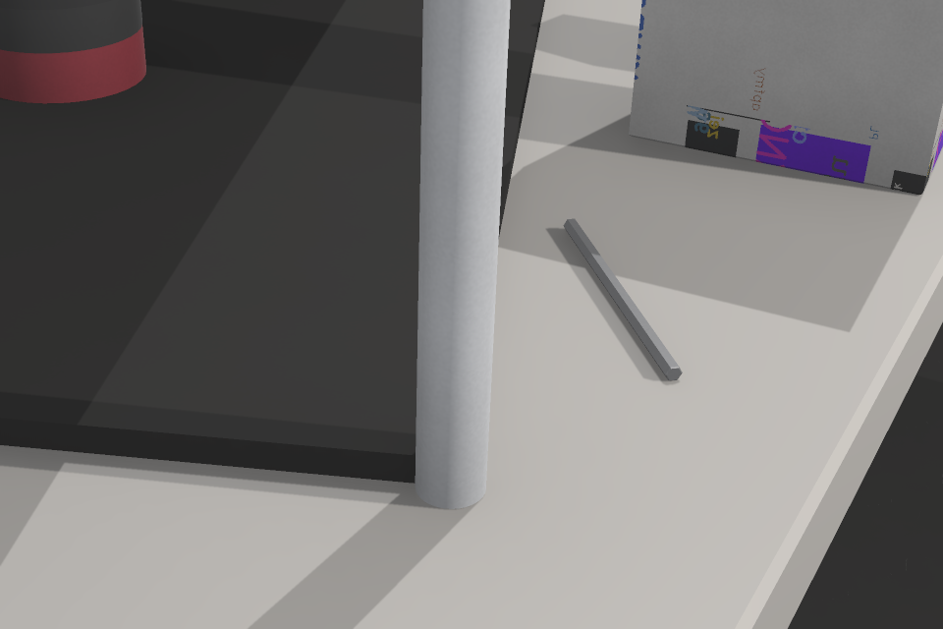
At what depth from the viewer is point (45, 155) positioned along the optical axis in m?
0.354

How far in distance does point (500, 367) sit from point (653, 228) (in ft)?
0.262

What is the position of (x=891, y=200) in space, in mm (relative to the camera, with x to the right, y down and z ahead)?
(114, -31, 364)

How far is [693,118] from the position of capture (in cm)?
38.5

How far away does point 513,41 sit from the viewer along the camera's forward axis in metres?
0.448

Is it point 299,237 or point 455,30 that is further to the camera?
point 299,237

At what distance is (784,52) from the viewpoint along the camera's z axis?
0.365m

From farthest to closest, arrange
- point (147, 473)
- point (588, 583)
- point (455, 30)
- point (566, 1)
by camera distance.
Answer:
point (566, 1) → point (147, 473) → point (588, 583) → point (455, 30)

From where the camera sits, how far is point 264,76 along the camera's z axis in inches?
16.21

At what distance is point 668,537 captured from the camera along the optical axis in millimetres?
237

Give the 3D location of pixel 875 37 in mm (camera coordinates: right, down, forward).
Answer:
(107, -73, 353)

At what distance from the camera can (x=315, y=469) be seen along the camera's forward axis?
9.78 inches

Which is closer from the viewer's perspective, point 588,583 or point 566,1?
point 588,583

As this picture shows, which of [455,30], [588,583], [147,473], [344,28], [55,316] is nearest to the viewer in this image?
[455,30]

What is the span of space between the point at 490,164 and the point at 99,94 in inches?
8.52

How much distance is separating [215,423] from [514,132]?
15.9cm

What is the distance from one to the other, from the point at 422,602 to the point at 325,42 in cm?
26.2

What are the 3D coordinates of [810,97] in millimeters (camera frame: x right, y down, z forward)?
(93, -59, 368)

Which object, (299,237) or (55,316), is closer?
(55,316)

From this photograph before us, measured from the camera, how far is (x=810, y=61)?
363 mm

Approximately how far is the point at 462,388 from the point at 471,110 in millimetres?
50

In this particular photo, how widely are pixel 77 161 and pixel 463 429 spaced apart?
168 millimetres

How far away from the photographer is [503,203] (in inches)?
13.50
